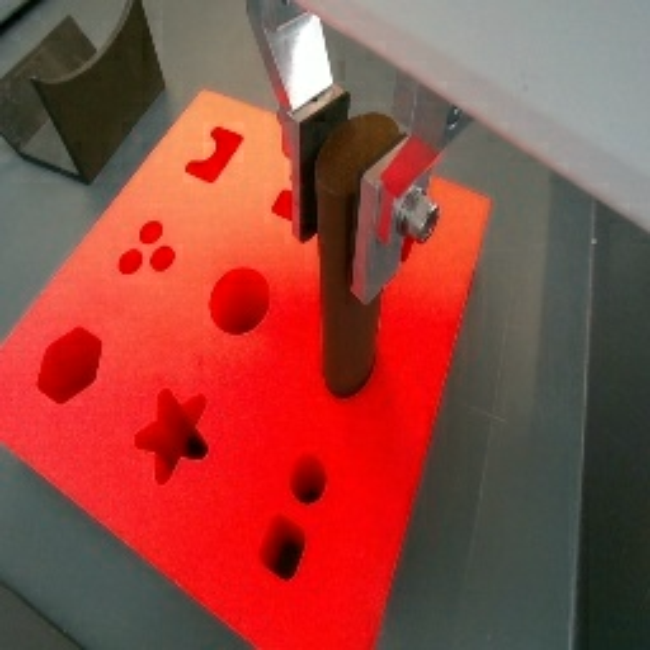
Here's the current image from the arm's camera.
Input: Give me the depth of the surface at (539, 140). Tell me briefly.
Output: It's 0.064m away.
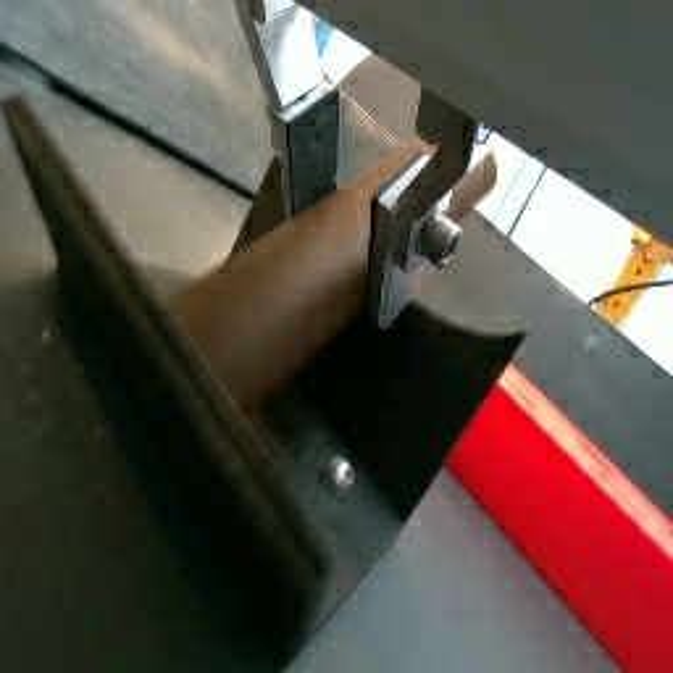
Input: Give me the depth of the surface at (556, 595). Tell me briefly.
Output: It's 0.220m away.
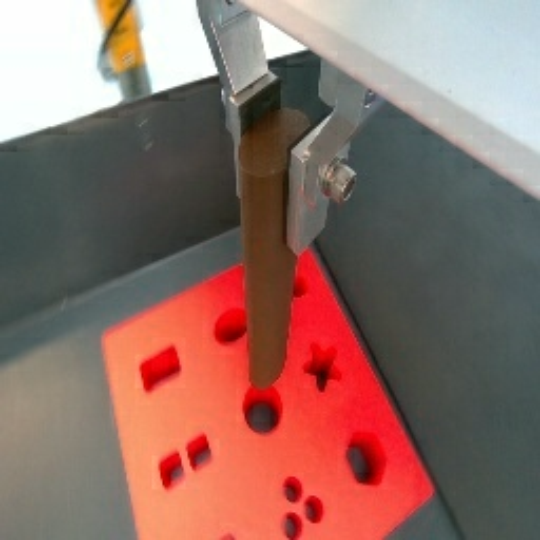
Input: Give me the depth of the surface at (492, 283). Tell me briefly.
Output: It's 0.302m away.
